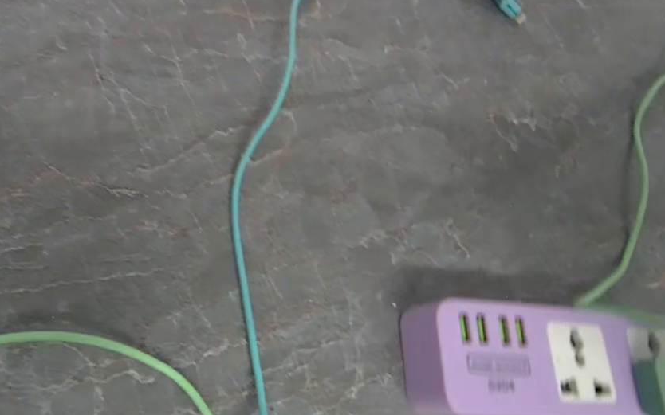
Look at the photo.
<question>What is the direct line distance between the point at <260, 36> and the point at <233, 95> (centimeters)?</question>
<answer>Roughly 4.6 centimetres in a straight line.</answer>
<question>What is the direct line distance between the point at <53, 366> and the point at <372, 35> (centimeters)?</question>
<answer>Roughly 26.6 centimetres in a straight line.</answer>
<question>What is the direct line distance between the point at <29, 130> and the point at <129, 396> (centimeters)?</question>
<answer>Roughly 12.9 centimetres in a straight line.</answer>
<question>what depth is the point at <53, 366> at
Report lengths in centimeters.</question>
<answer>The depth is 21.4 centimetres.</answer>
